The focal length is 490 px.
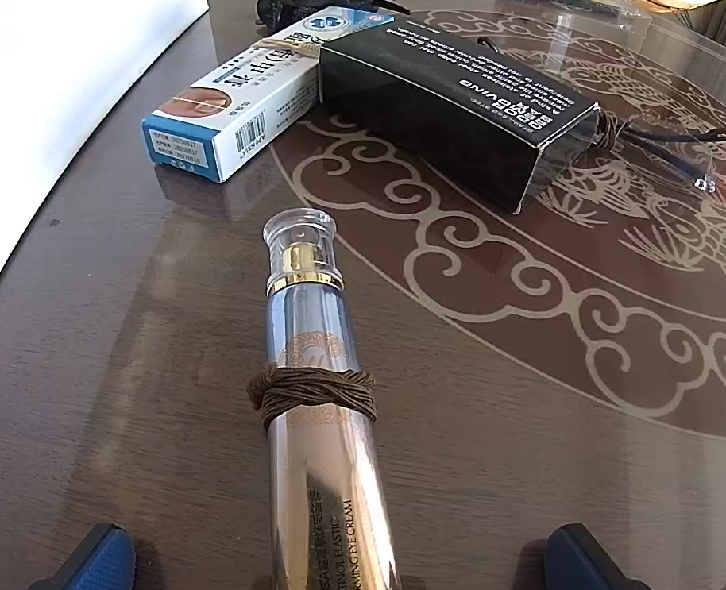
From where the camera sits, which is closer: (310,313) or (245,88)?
(310,313)

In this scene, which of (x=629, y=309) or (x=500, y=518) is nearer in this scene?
(x=500, y=518)

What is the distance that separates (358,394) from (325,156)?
117 mm

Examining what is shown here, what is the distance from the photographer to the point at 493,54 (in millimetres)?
193

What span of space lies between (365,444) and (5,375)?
122mm

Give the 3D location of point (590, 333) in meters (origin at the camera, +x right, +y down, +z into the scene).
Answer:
(0.074, 0.010, 0.148)

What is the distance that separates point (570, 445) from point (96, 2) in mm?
273

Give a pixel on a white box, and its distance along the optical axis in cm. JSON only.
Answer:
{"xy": [237, 103], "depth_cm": 17.9}

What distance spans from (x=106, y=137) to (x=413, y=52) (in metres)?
0.147

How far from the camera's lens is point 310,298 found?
12.3 cm

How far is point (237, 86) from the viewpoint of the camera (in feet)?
0.614

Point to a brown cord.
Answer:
(310, 391)

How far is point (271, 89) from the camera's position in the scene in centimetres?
18.5

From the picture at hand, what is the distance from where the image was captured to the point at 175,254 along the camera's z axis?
0.161 m

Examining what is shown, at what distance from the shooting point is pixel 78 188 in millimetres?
186

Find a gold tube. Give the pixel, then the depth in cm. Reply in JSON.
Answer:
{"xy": [337, 529], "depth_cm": 9.3}

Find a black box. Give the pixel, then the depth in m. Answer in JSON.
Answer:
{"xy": [447, 112], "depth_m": 0.168}

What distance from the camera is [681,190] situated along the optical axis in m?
0.206

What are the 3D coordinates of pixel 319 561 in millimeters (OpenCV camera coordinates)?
(-9, 54, 89)

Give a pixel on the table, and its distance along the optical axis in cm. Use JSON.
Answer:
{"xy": [507, 473], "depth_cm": 11.9}

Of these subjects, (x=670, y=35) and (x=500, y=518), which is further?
(x=670, y=35)

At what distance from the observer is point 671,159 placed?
22.1cm
